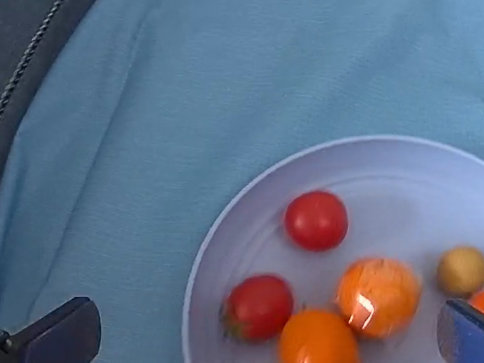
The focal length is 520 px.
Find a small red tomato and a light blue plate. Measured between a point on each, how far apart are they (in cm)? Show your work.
Small red tomato: at (315, 219), depth ≈ 25.0 cm
Light blue plate: at (416, 198), depth ≈ 27.2 cm
Difference across the image ≈ 5.7 cm
Depth difference = 27.2 − 25.0 = 2.2 cm
Total distance = √(difference across the image² + depth difference²) = √(5.7² + 2.2²) = 6.1 cm
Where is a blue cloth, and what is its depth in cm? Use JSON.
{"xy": [300, 21], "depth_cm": 35.1}
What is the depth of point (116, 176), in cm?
29.2
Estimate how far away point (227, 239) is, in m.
0.25
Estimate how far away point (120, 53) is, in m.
0.34
